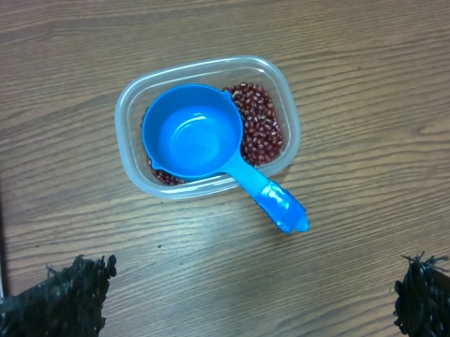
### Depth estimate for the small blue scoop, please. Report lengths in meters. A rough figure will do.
Roughly 0.31 meters.

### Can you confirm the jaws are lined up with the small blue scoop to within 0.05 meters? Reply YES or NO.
NO.

